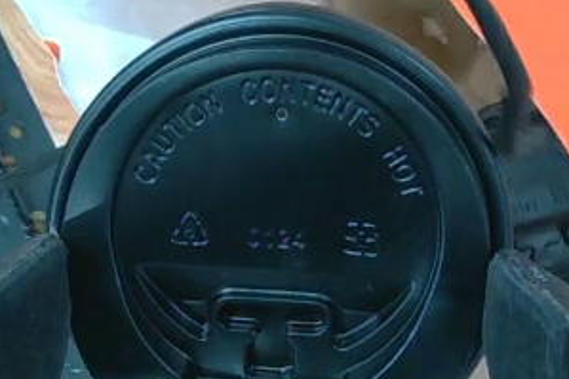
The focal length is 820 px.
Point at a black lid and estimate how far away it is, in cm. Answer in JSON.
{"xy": [278, 195], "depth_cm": 14.0}
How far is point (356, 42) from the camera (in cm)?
13.4
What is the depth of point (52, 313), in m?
0.136
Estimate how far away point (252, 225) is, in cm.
14.2
